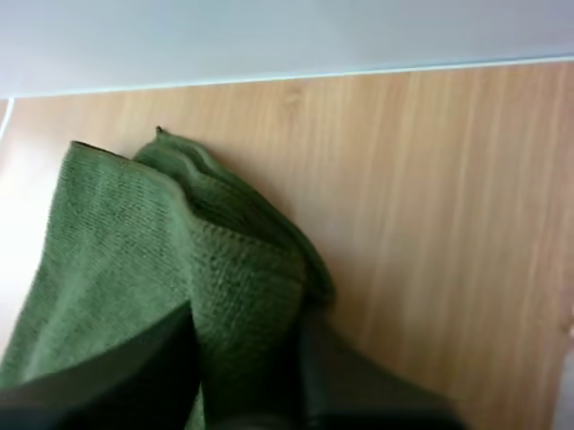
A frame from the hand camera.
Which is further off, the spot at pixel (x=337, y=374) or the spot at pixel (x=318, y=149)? My answer is the spot at pixel (x=318, y=149).
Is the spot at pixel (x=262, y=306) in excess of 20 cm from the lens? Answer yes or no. No.
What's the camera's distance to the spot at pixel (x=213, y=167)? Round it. The depth is 15 cm.
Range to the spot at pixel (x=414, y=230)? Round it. Somewhere near 11 cm.
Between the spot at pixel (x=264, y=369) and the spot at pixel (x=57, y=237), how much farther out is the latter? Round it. The spot at pixel (x=57, y=237) is 9 cm farther back.
